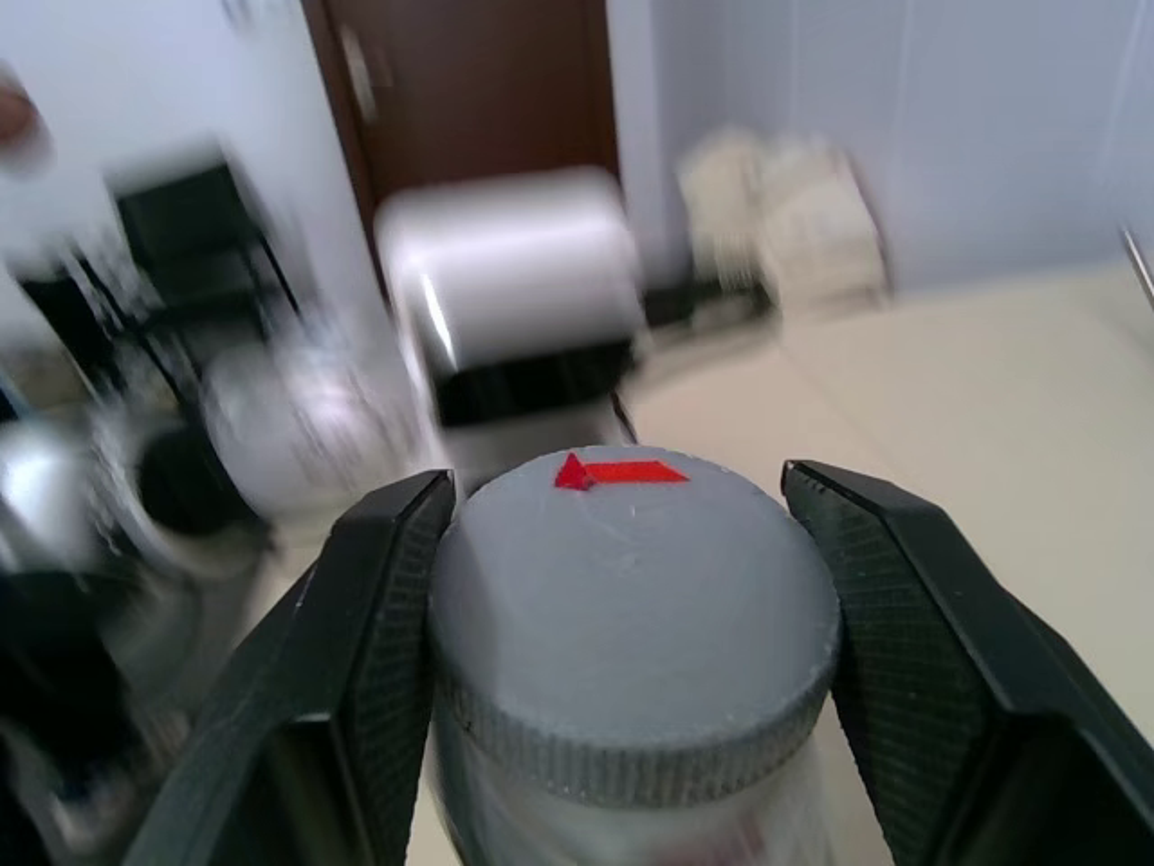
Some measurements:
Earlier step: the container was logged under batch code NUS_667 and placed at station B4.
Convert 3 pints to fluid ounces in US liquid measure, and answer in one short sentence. Three US pints equal 48 US fluid ounces.
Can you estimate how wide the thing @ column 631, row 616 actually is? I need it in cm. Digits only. 4.4
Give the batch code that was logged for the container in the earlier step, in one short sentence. The batch code logged for the container was NUS_667.
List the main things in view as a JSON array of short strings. ["gripper fingers", "container with a grey ridged lid", "red arrow mark", "white and black device", "pale tabletop", "brown door", "dark chair", "white wall"]
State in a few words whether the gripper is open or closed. Partly open, around an object
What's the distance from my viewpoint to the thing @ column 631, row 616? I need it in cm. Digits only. 7.5
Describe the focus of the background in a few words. Blurry and out of focus
